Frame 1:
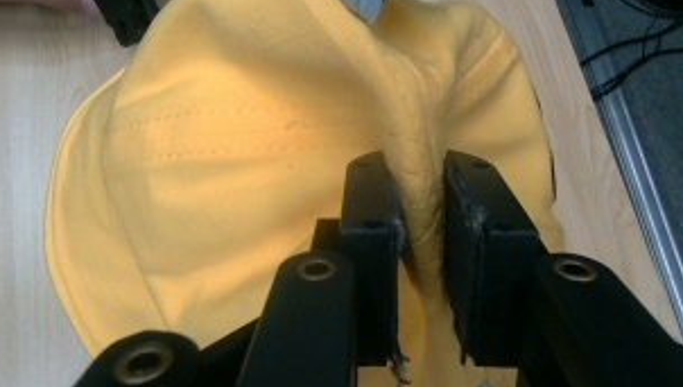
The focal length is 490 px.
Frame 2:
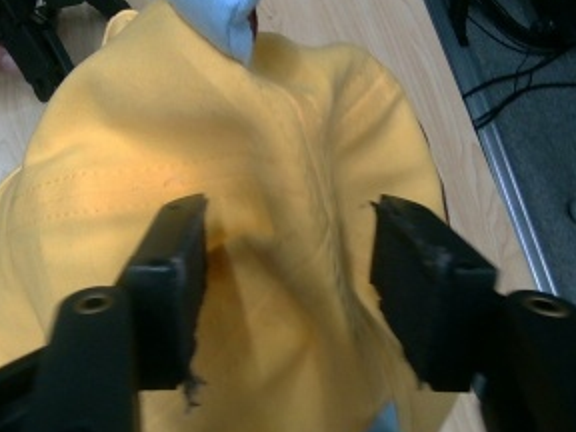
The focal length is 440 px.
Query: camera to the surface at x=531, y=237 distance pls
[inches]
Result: 51.1 in
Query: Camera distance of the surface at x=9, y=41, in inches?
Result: 11.8 in
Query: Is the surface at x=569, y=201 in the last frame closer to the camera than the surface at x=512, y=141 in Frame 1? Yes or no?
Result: No
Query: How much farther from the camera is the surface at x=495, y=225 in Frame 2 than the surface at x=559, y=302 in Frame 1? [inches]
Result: 16.1 in
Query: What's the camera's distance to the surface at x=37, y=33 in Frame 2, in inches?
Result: 11.9 in
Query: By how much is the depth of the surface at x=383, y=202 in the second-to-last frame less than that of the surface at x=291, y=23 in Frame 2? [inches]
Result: 14.9 in
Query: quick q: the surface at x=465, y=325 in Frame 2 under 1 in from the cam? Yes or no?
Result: No
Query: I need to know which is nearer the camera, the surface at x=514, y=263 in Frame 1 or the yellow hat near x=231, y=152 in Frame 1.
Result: The surface at x=514, y=263 in Frame 1
